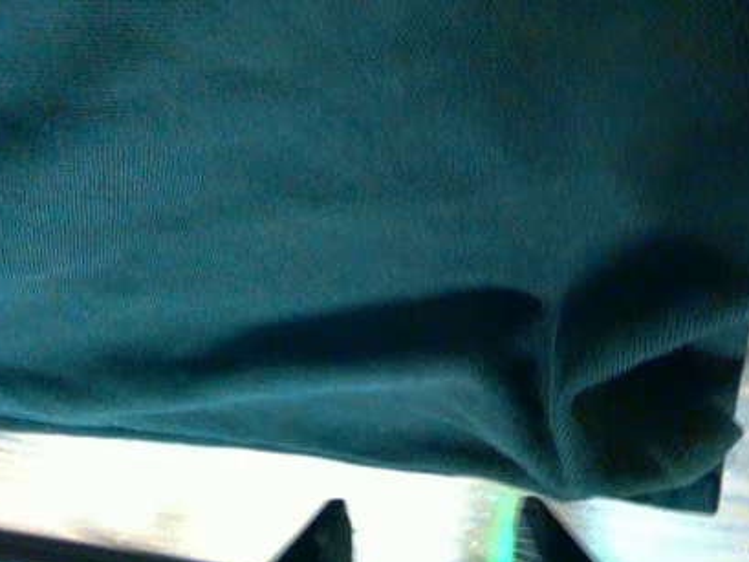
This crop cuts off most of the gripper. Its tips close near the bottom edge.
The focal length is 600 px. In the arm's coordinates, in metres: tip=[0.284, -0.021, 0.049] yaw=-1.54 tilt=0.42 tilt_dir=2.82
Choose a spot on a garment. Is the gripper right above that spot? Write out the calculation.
Garment: pixel (396, 235)
Spot straight below the gripper: (474, 293)
Gap right in the image: about -0.019 m
Gap up in the image: about 0.012 m
Image right, in the arm's axes = (cos(yaw), sin(yaw)) = (cos(-1.54), sin(-1.54)) = (0.031, -1.000)
Image up, in the arm's axes = (-sin(yaw), cos(yaw)) = (1.000, 0.031)
Move = gap right * image right + gap up * image up = -0.019 * (0.031, -1.000) + 0.012 * (1.000, 0.031) = (0.011, 0.019) m
New position = tip + move = (0.284, -0.021) + (0.011, 0.019) = (0.295, -0.002) m
Length of the move = sqrt(0.011^2 + 0.019^2) = 0.022 m
Lined up (within 0.02 m)? 0.022 >= 0.02, so no
